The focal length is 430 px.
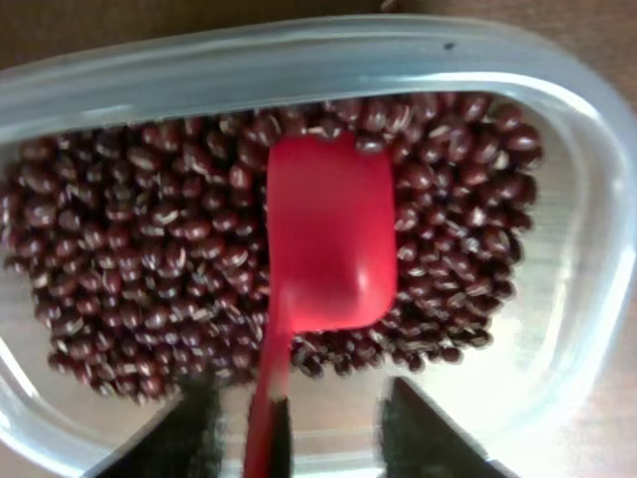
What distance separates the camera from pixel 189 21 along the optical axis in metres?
0.130

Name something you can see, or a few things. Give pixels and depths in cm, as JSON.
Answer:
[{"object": "red plastic scoop", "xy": [329, 233], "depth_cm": 9.7}]

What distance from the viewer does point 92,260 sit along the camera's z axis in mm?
118

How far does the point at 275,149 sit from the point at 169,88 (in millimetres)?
30

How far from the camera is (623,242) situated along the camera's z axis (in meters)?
0.176

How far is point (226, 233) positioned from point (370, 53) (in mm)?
62

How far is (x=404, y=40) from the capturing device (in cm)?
7.0

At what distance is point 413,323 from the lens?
0.441 feet

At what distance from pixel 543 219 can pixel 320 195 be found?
0.374 feet

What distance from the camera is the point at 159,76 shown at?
2.83 inches

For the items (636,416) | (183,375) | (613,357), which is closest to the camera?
(183,375)

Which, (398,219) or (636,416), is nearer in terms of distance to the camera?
(398,219)

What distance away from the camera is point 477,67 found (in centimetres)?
7.1

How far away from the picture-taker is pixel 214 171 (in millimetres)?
105

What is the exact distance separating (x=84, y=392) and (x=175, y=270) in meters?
0.145

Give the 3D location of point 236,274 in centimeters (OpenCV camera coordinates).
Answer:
(-2.2, 1.0, 11.7)

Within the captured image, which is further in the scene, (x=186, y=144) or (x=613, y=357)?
(x=613, y=357)

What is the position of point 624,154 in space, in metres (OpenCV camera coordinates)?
(0.110, -0.030, 0.156)
